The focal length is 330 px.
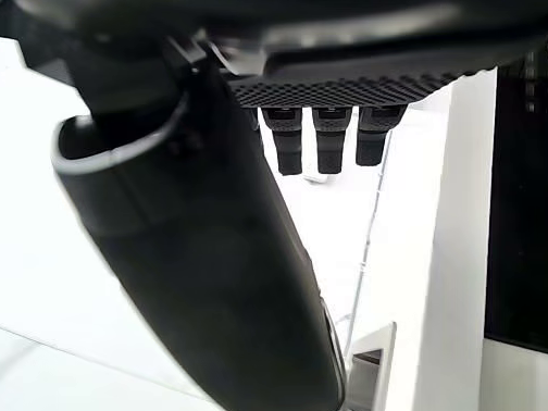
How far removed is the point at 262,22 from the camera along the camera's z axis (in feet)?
0.149

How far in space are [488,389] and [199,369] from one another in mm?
237

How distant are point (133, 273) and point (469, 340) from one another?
0.698 feet

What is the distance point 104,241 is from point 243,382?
0.128ft

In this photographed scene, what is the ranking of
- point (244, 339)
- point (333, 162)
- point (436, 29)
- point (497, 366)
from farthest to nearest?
point (497, 366)
point (333, 162)
point (244, 339)
point (436, 29)

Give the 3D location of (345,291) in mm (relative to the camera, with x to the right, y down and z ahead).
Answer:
(161, 197, 739)

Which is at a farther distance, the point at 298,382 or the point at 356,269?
the point at 356,269

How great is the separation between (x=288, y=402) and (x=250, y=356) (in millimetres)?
18

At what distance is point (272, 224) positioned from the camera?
0.061 m

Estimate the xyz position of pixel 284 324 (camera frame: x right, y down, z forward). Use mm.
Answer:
(2, 24, 66)

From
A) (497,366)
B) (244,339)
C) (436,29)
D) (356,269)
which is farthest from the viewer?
(356,269)

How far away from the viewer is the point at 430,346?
7.83 inches

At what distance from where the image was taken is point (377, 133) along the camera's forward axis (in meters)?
0.135

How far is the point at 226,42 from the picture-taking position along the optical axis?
0.163 feet

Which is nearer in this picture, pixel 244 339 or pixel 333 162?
pixel 244 339

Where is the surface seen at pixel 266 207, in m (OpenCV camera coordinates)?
(-0.001, 0.000, 0.061)

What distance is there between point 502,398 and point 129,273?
263mm

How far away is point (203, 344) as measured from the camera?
65 mm

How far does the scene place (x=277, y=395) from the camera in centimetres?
7.2

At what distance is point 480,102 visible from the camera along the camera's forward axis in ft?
0.875

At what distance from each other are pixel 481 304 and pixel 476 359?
3.3cm

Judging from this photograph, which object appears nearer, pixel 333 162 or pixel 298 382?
pixel 298 382

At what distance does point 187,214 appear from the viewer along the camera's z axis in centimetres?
5.6
